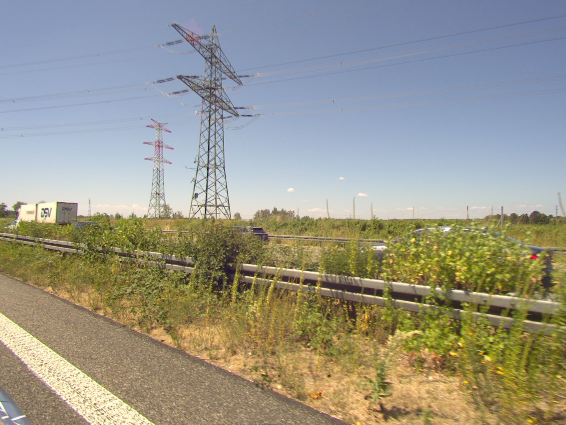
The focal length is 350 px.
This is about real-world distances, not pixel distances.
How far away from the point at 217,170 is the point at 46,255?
59.3 m

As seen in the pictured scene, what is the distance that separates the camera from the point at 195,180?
66.3m

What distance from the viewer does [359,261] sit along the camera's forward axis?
4.37 meters

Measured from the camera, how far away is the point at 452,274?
392 centimetres

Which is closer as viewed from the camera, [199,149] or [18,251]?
[18,251]

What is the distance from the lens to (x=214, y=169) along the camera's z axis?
229 feet

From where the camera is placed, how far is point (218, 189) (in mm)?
65684

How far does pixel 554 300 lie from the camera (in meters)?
2.45

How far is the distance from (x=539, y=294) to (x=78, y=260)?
10.9 meters

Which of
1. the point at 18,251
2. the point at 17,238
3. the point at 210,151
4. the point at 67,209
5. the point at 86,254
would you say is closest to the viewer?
the point at 86,254

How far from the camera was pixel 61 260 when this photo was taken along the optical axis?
35.2ft

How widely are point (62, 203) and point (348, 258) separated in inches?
1891

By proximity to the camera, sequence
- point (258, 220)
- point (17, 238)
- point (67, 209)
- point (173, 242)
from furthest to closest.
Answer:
point (67, 209)
point (258, 220)
point (17, 238)
point (173, 242)

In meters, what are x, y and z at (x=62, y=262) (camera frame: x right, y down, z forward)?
(-6.80, 1.50, 10.62)

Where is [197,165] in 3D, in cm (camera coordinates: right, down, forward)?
(-1640, -868, 6657)

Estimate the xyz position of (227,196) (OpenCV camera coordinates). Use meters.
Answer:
(-10.97, -3.18, 69.19)

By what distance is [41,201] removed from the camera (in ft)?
160

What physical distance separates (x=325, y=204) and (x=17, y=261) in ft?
34.5

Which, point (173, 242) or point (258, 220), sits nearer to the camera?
point (173, 242)

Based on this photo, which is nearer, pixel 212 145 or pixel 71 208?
pixel 71 208

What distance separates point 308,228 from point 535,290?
1164 inches

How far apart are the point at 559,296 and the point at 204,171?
69491 millimetres

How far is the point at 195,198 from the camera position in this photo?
216ft
